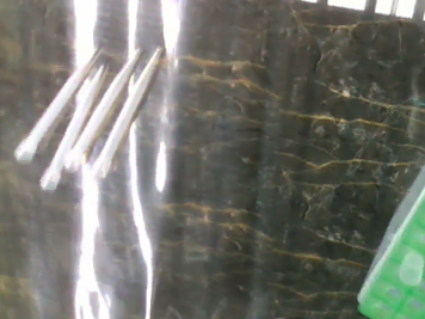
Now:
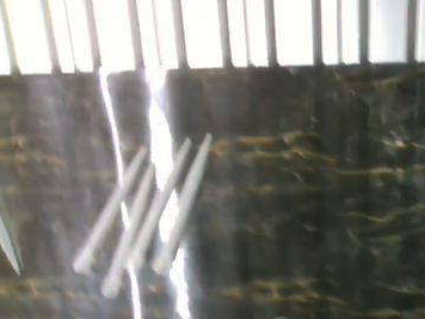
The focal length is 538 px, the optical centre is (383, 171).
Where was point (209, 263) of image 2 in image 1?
[146, 176]
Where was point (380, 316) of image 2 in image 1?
[303, 258]
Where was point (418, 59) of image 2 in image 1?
[376, 9]
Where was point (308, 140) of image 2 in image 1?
[255, 72]
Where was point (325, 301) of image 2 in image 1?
[252, 234]
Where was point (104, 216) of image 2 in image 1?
[51, 110]
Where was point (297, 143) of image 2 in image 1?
[244, 74]
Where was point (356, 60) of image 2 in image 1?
out of view
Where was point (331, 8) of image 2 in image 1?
out of view
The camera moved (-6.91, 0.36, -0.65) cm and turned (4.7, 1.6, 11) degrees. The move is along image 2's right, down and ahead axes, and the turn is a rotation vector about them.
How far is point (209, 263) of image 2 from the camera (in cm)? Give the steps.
Same point in image 1: (146, 176)
Lens distortion: small
With the camera's turn undone = (146, 176) rotated by (-4.7, -1.6, -11) degrees = (136, 268)
Shift in x = 136 - 209 = -73 px
Pixels from centre = 136 - 383 = -247 px
Depth = (focal length * move right - pixels from centre * move ahead) / shift = (538 * (-6.91) - (-247) * (-0.65)) / (-73) = (-3717.58 - 160.55) / (-73) = -3878.13 / (-73) = 53.1 cm
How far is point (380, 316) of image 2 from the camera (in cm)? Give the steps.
Same point in image 1: (303, 258)
Lens distortion: small
With the camera's turn undone = (303, 258) rotated by (-4.7, -1.6, -11) degrees = (309, 320)
Shift in x = 309 - 380 = -71 px
Pixels from centre = 309 - 383 = -74 px
Depth = (focal length * move right - pixels from centre * move ahead) / shift = (538 * (-6.91) - (-74) * (-0.65)) / (-71) = (-3717.58 - 48.1) / (-71) = -3765.68 / (-71) = 53.0 cm
